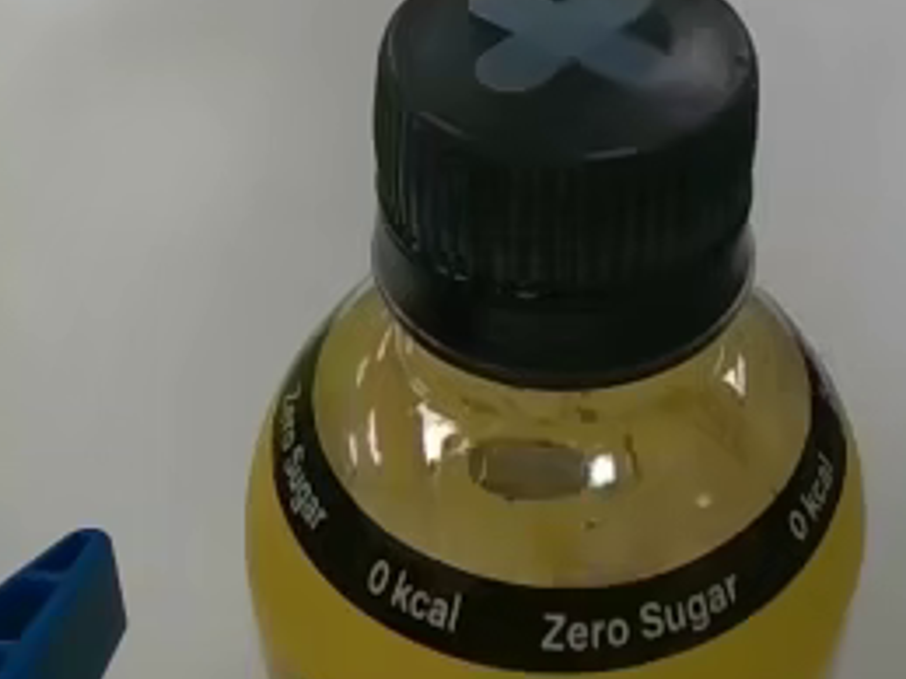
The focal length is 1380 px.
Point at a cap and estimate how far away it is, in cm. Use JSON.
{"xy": [533, 162], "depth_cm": 9.7}
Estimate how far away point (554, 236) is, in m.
0.100
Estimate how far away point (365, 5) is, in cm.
48.1
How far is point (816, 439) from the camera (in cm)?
12.8
